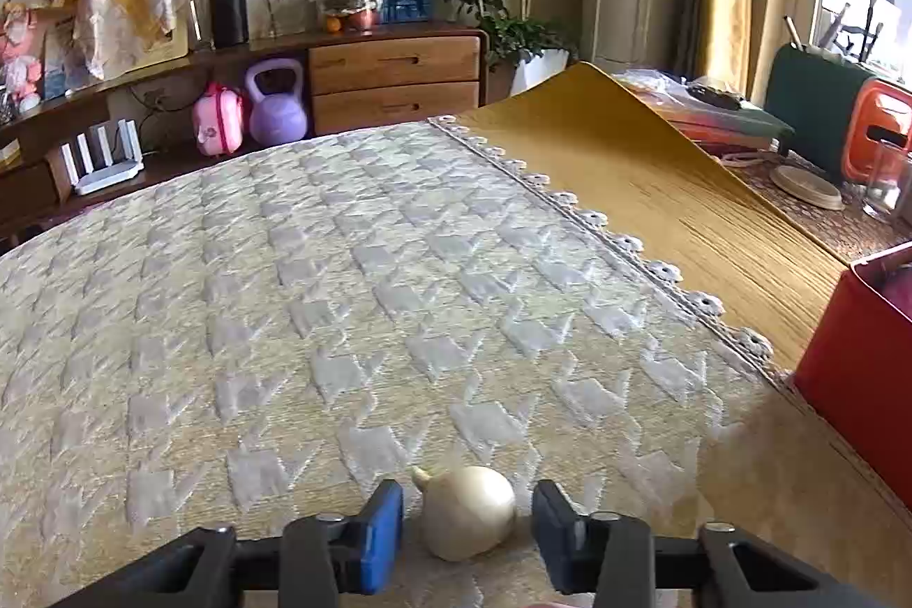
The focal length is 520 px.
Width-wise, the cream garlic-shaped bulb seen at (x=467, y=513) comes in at 3 centimetres.
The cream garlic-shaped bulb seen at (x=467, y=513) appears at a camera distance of 15 centimetres.
